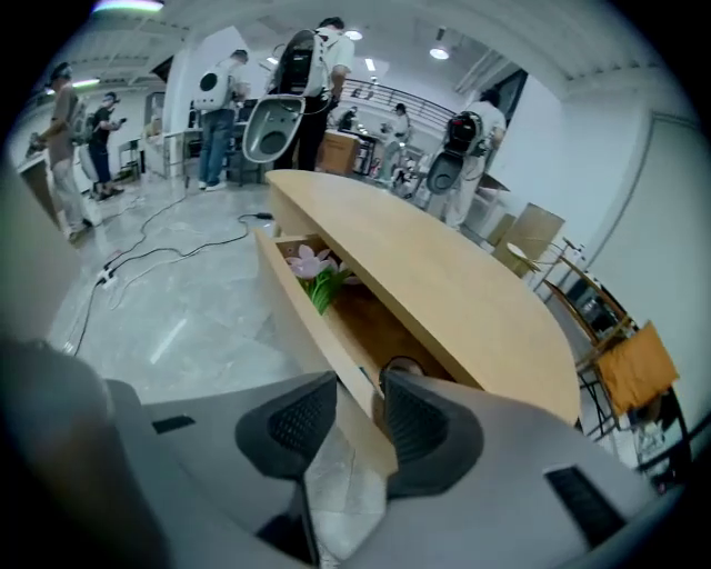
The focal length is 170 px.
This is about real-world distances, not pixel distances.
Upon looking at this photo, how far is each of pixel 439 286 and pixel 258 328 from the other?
0.567 metres

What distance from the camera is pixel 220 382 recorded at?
1.165ft

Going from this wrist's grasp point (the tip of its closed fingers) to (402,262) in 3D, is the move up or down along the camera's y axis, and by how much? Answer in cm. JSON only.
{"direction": "up", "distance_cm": 8.3}

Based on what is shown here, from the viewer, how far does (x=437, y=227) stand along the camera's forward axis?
1.422 ft

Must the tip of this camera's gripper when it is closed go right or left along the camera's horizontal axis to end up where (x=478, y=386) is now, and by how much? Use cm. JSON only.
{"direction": "right", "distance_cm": 9.5}

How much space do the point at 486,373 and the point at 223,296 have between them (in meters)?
0.774

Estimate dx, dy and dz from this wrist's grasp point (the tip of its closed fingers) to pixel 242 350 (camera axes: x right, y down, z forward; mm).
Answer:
(-354, 142, 339)

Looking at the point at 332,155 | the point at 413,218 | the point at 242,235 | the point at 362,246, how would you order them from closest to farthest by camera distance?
the point at 362,246, the point at 413,218, the point at 242,235, the point at 332,155

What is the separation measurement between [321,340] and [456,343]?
10.6 cm

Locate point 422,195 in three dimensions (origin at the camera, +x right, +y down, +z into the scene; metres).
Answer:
(1.219, -1.767, 2.818)

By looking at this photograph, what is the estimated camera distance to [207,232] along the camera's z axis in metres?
0.803

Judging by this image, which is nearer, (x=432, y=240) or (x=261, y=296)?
(x=432, y=240)

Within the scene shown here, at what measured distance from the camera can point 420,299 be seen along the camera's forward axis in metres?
0.150

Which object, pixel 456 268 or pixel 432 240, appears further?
pixel 432 240

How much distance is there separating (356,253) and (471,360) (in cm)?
14.6

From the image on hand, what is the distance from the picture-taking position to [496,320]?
167mm

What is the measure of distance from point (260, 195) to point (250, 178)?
0.683 meters

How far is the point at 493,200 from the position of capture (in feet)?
5.360

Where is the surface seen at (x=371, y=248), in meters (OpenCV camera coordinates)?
(0.016, -0.048, 0.199)

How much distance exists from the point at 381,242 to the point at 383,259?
4.4 cm

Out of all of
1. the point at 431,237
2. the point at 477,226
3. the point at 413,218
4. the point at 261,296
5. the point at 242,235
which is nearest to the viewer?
the point at 431,237

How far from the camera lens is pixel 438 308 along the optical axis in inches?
5.85

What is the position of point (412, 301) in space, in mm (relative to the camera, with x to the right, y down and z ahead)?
(48, 12, 144)

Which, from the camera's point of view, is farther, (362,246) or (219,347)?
(219,347)

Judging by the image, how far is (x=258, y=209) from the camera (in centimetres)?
120.9

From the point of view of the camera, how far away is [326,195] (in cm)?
34.0

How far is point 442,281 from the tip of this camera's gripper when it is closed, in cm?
15.2
